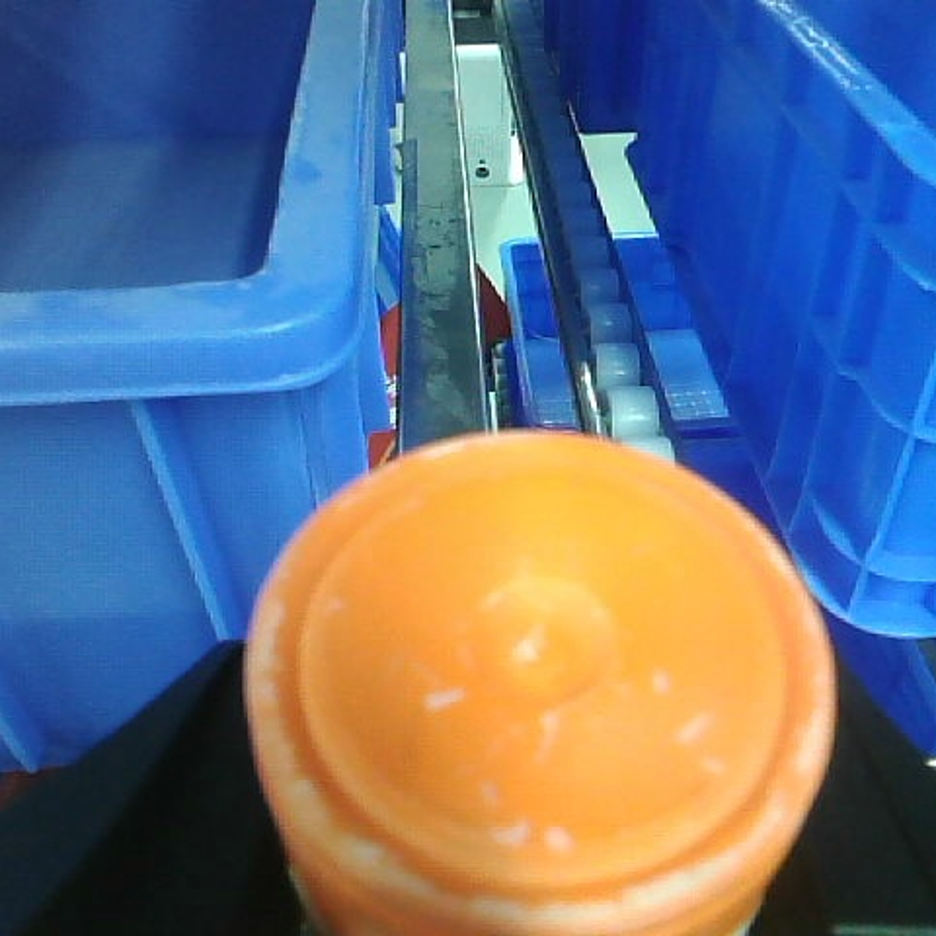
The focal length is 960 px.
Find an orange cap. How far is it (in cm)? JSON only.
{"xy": [541, 671], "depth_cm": 7.6}
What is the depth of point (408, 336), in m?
0.426
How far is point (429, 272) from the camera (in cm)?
46.5
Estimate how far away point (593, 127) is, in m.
0.627
